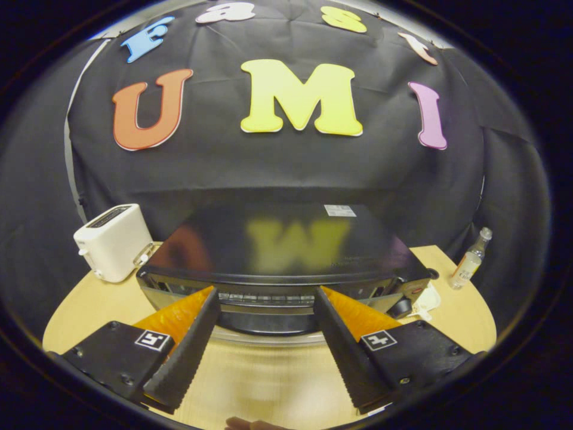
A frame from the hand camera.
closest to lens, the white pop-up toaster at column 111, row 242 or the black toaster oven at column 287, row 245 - the black toaster oven
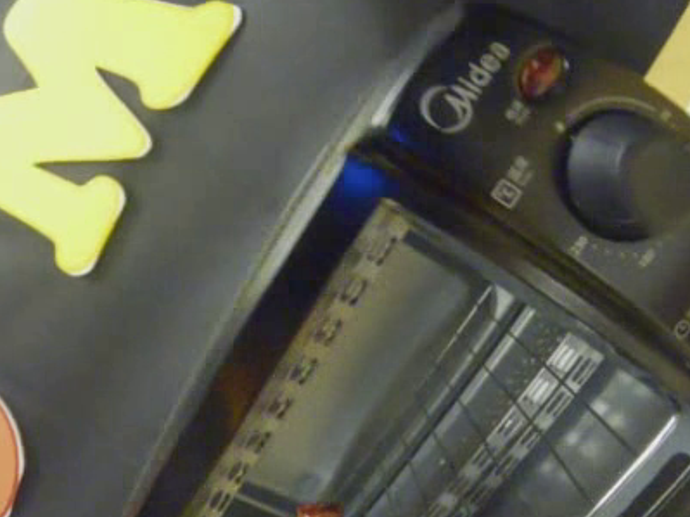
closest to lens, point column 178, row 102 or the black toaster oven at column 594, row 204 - the black toaster oven at column 594, row 204
